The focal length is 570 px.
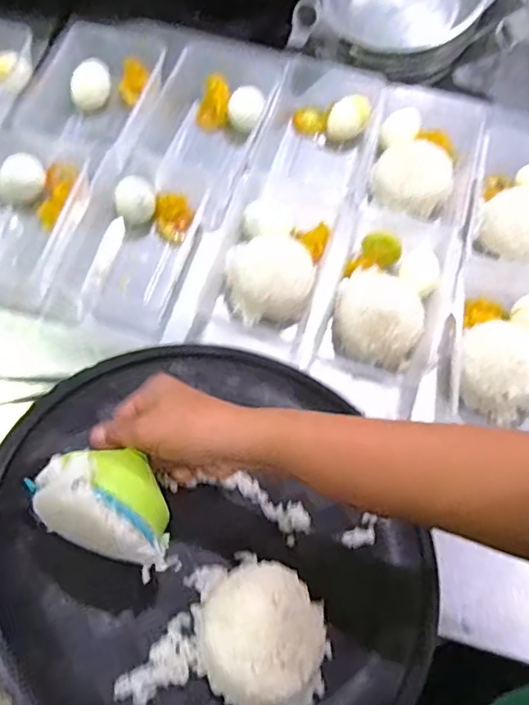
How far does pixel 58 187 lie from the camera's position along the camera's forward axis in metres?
0.618

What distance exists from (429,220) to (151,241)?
11.77 inches

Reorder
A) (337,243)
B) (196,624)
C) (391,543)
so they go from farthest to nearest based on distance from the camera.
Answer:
(337,243) → (391,543) → (196,624)

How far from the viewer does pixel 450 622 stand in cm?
48.6

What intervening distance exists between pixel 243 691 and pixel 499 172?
61.0 centimetres

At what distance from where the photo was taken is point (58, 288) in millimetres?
591

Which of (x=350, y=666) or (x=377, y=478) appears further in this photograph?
(x=350, y=666)

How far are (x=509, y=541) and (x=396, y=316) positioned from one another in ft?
0.828

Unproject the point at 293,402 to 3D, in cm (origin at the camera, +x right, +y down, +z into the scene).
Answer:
(2.7, 4.7, 53.3)

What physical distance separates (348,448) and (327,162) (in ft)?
1.347

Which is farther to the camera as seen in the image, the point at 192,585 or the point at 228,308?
the point at 228,308

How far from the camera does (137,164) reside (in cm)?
63.8

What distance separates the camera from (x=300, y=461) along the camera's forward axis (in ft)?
1.192

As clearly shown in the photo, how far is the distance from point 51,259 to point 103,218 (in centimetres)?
6.9

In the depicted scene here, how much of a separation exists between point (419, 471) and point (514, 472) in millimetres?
53

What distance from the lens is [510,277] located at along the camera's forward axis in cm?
58.7

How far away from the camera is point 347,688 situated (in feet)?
1.302

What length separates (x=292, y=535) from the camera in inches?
18.26

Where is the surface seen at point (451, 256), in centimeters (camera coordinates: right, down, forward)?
(19.4, -9.9, 59.2)

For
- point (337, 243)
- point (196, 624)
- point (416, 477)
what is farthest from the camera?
point (337, 243)

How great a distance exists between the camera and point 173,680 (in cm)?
36.7

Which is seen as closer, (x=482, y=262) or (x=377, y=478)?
(x=377, y=478)

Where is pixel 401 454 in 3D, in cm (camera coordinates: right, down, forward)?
(8.4, 6.3, 34.8)
